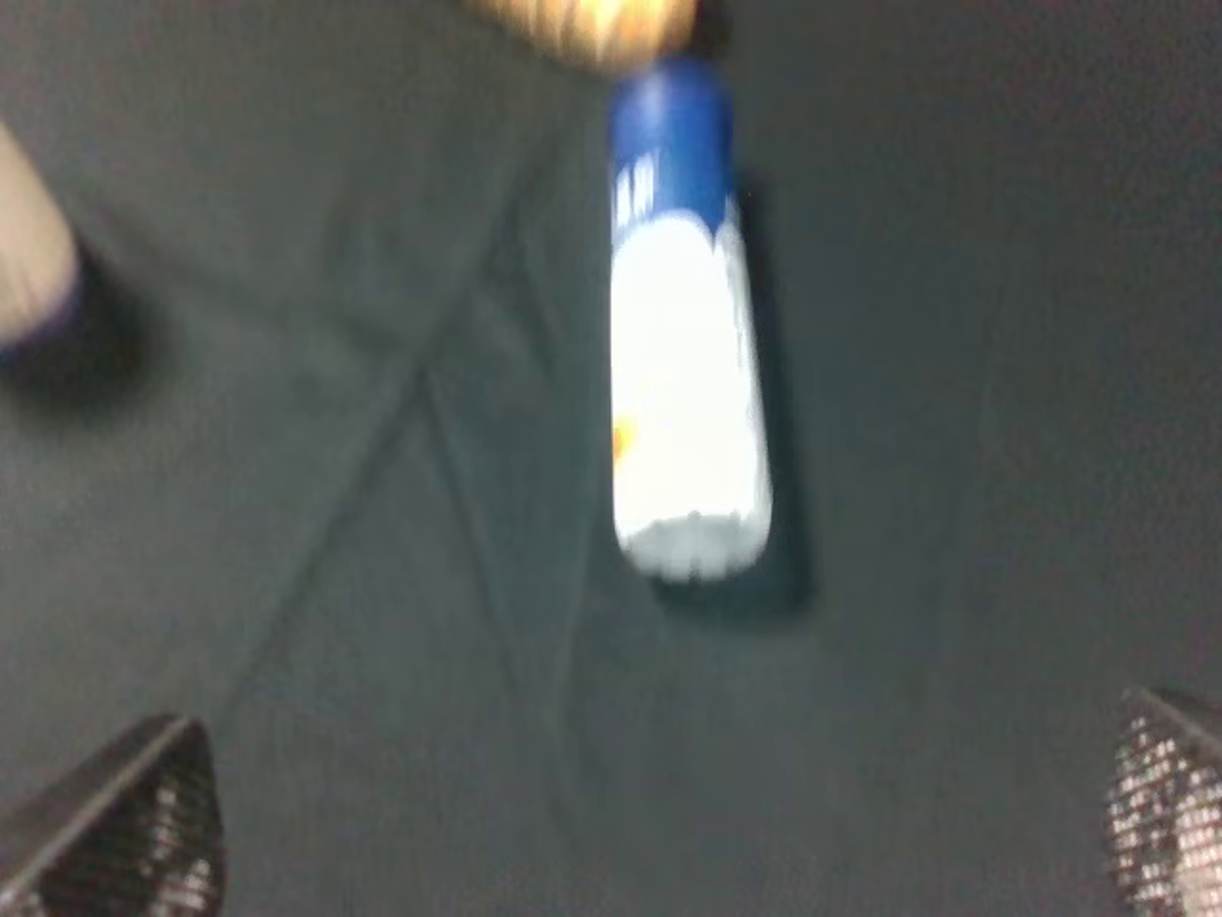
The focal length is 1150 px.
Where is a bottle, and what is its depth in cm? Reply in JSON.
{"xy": [690, 463], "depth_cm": 33.5}
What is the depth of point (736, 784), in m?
0.34
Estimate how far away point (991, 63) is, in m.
0.49
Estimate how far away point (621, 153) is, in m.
0.42
